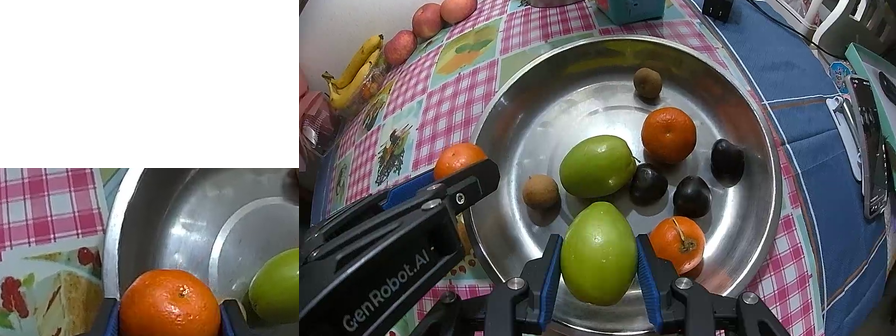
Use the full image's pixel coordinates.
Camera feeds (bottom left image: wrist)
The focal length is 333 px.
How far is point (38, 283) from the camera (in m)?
0.164
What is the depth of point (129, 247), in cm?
15.5
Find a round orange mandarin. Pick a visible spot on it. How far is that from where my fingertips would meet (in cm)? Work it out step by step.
Where the fingertips would meet: pixel (165, 306), depth ≈ 13.1 cm
Round orange mandarin: pixel (169, 318), depth ≈ 10.0 cm
Forward = object depth − fingertip depth = 10.0 − 13.1 = -3.1 cm
Right of the fingertips ≈ 0.1 cm
Down from the fingertips ≈ -0.4 cm
Total distance = √(forward² + right² + down²) = √((-3.1)² + 0.1² + (-0.4)²) = 3.1 cm
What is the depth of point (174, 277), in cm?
11.0
